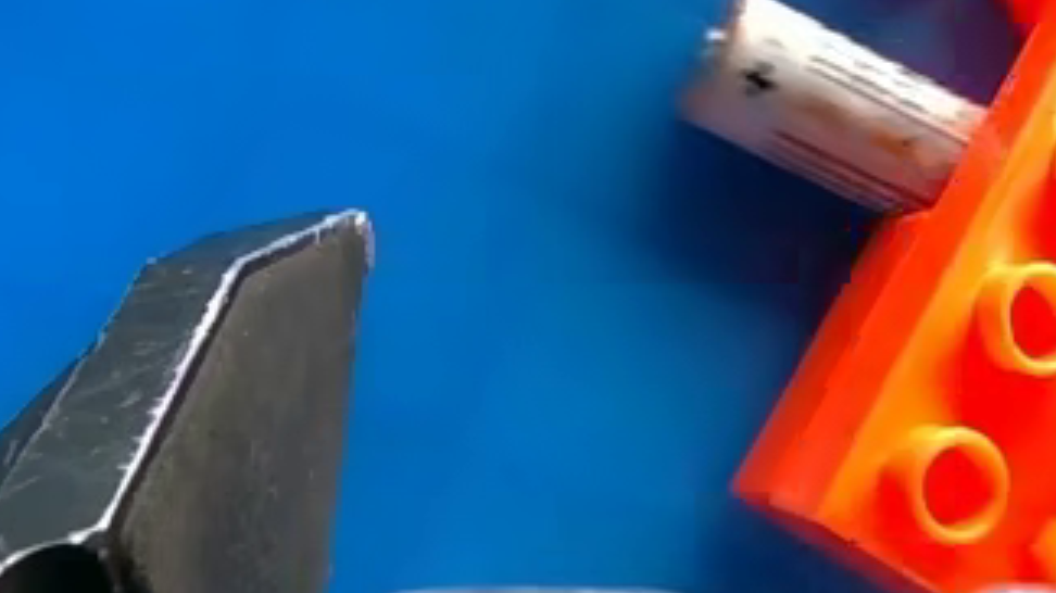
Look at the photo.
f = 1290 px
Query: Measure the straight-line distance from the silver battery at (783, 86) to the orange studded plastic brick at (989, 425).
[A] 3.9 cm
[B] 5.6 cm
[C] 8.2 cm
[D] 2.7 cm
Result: A
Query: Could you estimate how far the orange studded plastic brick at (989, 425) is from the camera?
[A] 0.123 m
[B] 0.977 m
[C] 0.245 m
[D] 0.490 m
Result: A
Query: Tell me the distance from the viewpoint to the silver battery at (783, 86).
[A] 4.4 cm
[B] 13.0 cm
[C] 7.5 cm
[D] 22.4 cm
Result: B
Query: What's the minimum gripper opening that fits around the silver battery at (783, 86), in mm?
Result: 15 mm.
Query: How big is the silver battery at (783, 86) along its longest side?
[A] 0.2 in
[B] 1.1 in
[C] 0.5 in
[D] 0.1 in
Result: B
